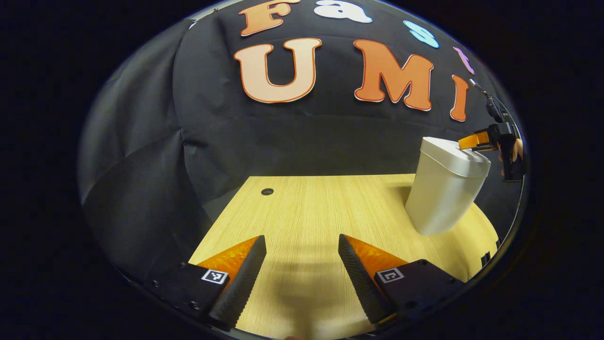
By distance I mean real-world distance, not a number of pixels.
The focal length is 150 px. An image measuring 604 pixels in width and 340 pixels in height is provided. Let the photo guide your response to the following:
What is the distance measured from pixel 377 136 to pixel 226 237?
66.3 centimetres

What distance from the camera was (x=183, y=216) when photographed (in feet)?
1.414

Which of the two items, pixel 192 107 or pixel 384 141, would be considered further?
pixel 384 141

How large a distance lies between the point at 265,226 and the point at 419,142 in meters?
0.736

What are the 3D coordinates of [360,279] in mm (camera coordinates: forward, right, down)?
(73, 41, 85)

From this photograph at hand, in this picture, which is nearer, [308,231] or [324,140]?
[308,231]

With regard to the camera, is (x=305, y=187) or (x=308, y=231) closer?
(x=308, y=231)

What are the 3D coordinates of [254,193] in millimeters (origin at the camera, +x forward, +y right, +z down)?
(559, -182, 95)

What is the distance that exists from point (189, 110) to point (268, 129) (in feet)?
1.078

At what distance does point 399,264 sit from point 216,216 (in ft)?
2.396

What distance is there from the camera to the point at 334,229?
0.379 meters

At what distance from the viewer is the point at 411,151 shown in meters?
0.554

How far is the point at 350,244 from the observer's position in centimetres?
12.1

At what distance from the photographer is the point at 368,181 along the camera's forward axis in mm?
602

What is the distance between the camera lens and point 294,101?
48.1 centimetres

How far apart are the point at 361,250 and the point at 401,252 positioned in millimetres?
307

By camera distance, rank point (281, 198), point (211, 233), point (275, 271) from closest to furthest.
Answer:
point (275, 271)
point (211, 233)
point (281, 198)

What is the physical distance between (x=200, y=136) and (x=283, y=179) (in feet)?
1.320

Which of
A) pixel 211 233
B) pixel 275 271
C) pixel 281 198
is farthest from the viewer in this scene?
pixel 281 198

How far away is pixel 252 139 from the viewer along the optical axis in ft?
1.866

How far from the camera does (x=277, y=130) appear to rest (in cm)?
54.6

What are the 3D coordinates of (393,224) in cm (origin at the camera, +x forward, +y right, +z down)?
(36.7, 27.8, 17.6)

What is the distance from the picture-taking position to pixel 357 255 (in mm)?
101
